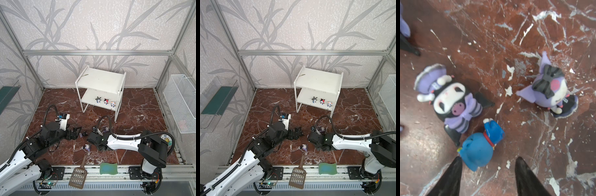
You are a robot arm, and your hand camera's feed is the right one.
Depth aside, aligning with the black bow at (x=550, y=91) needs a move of 0.062 m to the right and 0.046 m up.
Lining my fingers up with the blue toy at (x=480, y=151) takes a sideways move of 0.005 m to the left.
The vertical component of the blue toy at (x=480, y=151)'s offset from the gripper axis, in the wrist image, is 0.003 m up.
